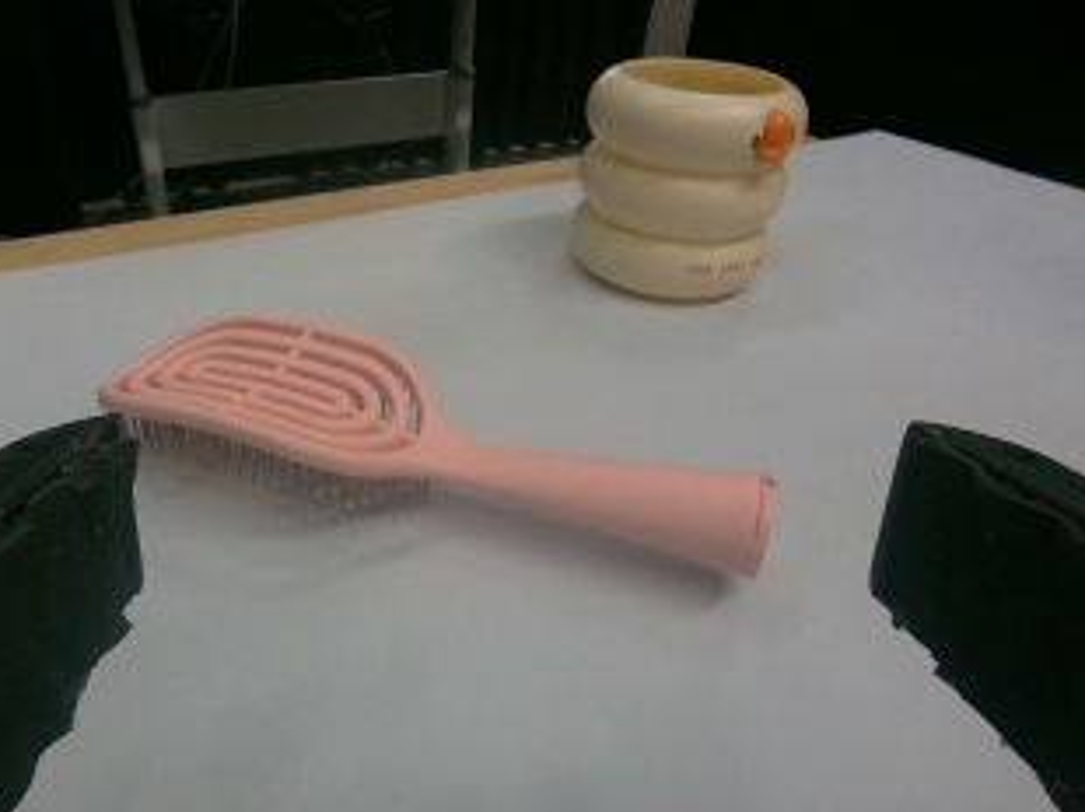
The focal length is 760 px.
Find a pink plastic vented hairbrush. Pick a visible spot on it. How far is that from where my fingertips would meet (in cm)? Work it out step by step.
Where the fingertips would meet: pixel (498, 471), depth ≈ 11.4 cm
Pink plastic vented hairbrush: pixel (288, 400), depth ≈ 24.9 cm
Ahead = object depth - fingertip depth = 24.9 - 11.4 = 13.5 cm
Right of the fingertips ≈ -5.7 cm
Down from the fingertips ≈ -1.4 cm
Distance = sqrt(ahead^2 + right^2 + down^2) = sqrt(13.5^2 + (-5.7)^2 + (-1.4)^2) = 14.7 cm
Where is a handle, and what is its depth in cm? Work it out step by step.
Pixel: (687, 512)
Edge pixels: (445, 448), (768, 529)
Apparent size = sqrt((768 - 445)^2 + (529 - 448)^2) = 333 px
Actual size ≈ 9.7 cm
Depth = focal length * actual size / apparent size = 760 * 9.7 / 333 = 22.1 cm
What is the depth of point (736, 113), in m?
0.329
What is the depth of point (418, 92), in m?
1.847
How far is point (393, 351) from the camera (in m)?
0.275
